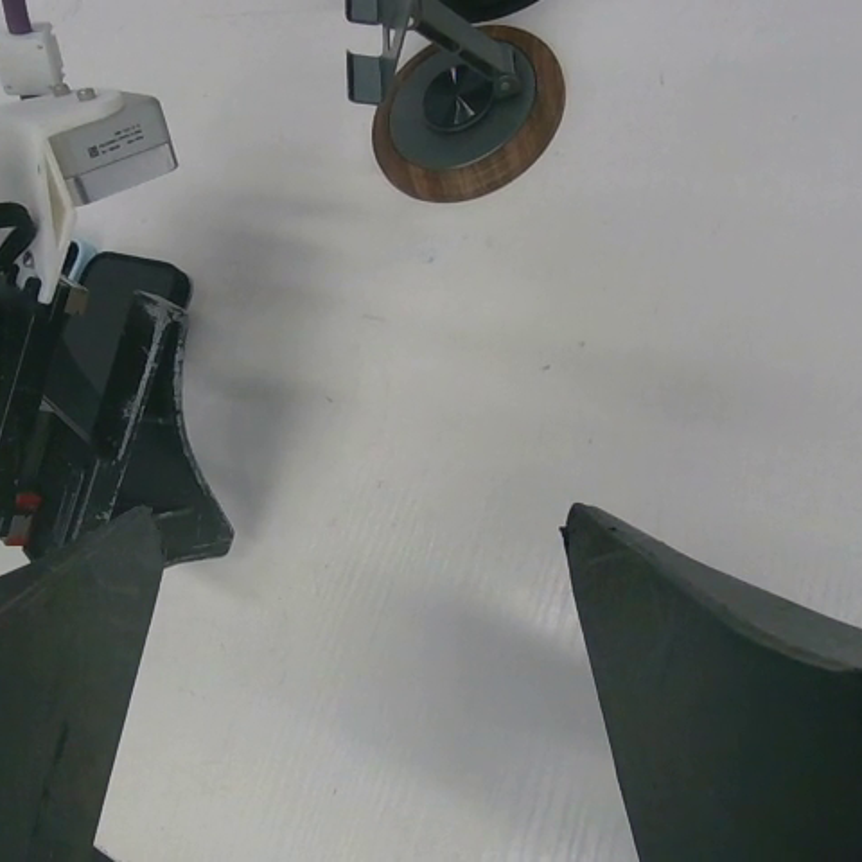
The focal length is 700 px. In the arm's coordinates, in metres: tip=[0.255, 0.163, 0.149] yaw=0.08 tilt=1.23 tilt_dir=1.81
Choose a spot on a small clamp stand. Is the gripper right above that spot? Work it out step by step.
Small clamp stand: at (466, 117)
Spot straight below the gripper: (508, 585)
Offset right in the image ≈ -0.003 m
Offset up in the image ≈ 0.209 m
Image right, in the arm's axes = (cos(yaw), sin(yaw)) = (cos(0.08), sin(0.08)) = (0.997, 0.080)
Image up, in the arm's axes = (-sin(yaw), cos(yaw)) = (-0.080, 0.997)
Move = offset right × image right + offset up × image up = -0.003 × (0.997, 0.080) + 0.209 × (-0.080, 0.997) = (-0.020, 0.208) m
Goal = tip + move = (0.255, 0.163) + (-0.020, 0.208) = (0.235, 0.371) m
Distance to move = √((-0.020)² + 0.208²) = 0.209 m
Lined up (within 0.02 m)? 0.209 ≥ 0.02, so no
